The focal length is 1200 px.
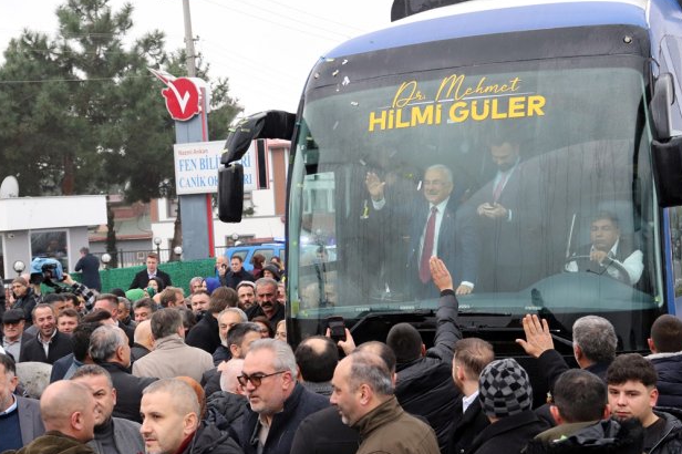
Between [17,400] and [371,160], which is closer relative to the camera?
[17,400]

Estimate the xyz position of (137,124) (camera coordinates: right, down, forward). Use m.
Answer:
(-8.45, -4.26, 49.83)

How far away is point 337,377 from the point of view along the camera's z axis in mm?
5262

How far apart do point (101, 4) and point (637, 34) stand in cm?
4558

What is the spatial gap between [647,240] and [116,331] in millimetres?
3425

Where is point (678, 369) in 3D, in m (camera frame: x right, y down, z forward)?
(1.81, 0.76, 6.41)

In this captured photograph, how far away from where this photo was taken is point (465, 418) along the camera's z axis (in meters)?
5.64

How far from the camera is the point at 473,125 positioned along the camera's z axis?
26.9 feet

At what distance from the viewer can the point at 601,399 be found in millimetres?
4774

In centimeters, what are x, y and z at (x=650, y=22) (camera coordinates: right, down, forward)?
(210, -138, 812)

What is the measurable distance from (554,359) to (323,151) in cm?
266

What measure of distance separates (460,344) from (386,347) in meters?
0.38

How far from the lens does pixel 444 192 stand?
26.7ft

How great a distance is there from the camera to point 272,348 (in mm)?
5853

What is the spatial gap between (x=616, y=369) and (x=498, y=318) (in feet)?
7.58

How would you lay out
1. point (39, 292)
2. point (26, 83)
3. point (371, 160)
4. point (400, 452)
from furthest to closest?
point (26, 83), point (39, 292), point (371, 160), point (400, 452)

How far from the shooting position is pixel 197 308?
44.0ft

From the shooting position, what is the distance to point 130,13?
51519 mm

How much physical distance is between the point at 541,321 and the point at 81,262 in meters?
16.4

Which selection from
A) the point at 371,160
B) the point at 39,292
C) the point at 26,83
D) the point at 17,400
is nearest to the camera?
the point at 17,400

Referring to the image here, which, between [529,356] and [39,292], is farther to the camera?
[39,292]

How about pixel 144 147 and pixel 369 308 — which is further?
pixel 144 147

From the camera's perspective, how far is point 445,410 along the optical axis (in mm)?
6319
